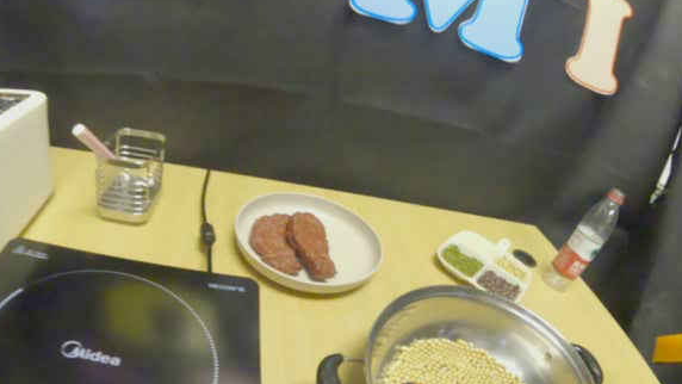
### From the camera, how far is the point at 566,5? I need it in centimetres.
65.4 centimetres or so.

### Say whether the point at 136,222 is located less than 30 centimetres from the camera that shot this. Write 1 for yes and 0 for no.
0

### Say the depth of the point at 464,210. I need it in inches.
It's roughly 35.4 inches from the lens.

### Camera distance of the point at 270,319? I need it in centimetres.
The camera is 39.8 centimetres from the point at 270,319.

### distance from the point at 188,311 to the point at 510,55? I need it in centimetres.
78.2 centimetres

